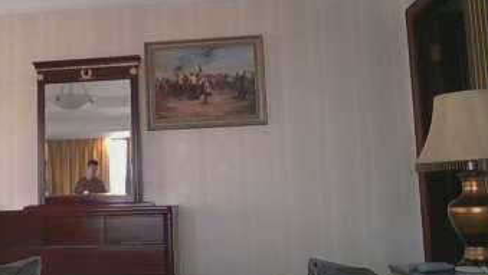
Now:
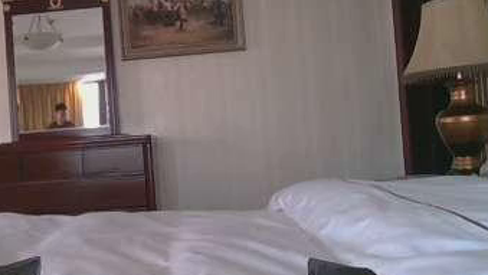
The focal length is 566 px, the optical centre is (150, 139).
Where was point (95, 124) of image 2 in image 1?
[120, 190]
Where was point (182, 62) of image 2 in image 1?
[204, 134]
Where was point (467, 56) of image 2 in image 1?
[477, 149]
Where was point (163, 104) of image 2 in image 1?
[185, 174]
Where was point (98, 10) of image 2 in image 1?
[127, 82]
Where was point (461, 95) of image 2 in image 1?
[472, 186]
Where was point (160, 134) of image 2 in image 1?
[181, 204]
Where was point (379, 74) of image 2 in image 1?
[398, 152]
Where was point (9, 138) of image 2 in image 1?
[35, 202]
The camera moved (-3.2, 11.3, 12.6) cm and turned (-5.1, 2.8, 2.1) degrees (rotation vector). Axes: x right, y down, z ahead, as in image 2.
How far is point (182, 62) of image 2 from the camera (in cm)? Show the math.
Match in image 1: (204, 134)
Lens distortion: small
Corrected for the turn = (204, 134) rotated by (5.1, -2.8, -2.1) degrees = (175, 82)
Disparity in y = 82 - 62 = 20 px
Pixels from centre = 82 - 139 = -57 px
Depth = (focal length · move down - pixels from centre · move ahead) / disparity = (566 · 11.3 - (-57) · 12.6) / 20 = (6395.8 - (-718.2)) / 20 = 7114 / 20 = 355.7 cm
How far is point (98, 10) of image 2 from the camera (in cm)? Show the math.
Match in image 1: (127, 82)
Lens distortion: small
Corrected for the turn = (127, 82) rotated by (5.1, -2.8, -2.1) degrees = (96, 32)
Disparity in y = 32 - 10 = 22 px
Pixels from centre = 32 - 139 = -107 px
Depth = (focal length · move down - pixels from centre · move ahead) / disparity = (566 · 11.3 - (-107) · 12.6) / 22 = (6395.8 - (-1348.2)) / 22 = 7744 / 22 = 352.0 cm
